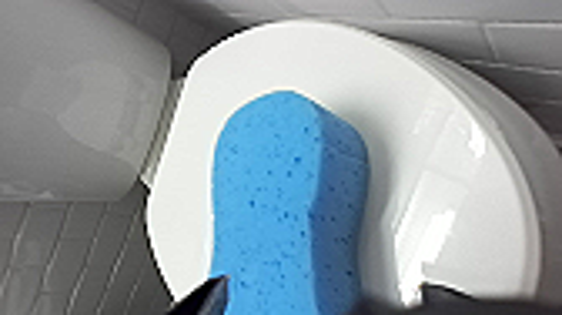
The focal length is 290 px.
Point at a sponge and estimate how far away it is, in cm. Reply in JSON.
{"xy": [289, 209], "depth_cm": 18.3}
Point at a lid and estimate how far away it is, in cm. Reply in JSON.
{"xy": [419, 169], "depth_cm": 19.3}
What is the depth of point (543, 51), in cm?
23.9
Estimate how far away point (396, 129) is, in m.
0.209
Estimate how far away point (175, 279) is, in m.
0.380
